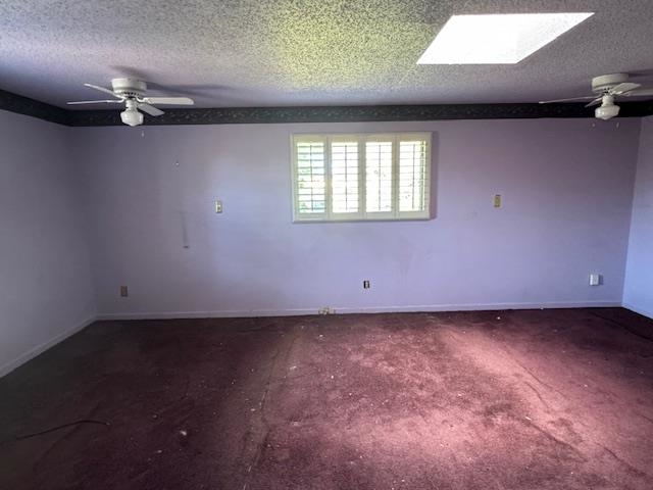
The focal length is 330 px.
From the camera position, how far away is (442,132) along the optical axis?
12.6 feet

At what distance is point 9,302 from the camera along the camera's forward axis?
294 centimetres

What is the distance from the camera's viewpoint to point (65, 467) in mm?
1915

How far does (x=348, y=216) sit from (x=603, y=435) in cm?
282

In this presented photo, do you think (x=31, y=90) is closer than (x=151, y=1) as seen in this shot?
No

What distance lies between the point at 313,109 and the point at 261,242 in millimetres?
1642

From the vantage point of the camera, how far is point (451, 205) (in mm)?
3947

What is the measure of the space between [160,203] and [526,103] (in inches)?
173

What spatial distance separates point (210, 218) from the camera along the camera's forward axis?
12.8ft

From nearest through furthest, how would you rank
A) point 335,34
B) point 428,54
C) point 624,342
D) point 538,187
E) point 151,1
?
point 151,1 < point 335,34 < point 428,54 < point 624,342 < point 538,187

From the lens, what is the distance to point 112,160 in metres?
3.81

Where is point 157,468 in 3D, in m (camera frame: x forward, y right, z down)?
(1.90, -0.97, 1.29)

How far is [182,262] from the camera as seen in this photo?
157 inches

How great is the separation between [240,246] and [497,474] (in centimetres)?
316

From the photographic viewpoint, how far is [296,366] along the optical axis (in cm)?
295

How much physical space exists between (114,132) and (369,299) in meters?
3.57

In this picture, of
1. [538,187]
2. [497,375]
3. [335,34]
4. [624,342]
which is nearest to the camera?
[335,34]

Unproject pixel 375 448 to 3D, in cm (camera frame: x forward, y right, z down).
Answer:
(201, 30, 124)

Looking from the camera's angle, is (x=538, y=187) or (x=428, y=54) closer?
(x=428, y=54)

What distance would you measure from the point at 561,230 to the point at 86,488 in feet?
16.3

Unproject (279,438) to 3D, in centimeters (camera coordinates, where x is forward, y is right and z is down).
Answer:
(211, -30, 124)

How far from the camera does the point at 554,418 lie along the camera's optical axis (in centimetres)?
223

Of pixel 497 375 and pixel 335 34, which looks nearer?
pixel 335 34
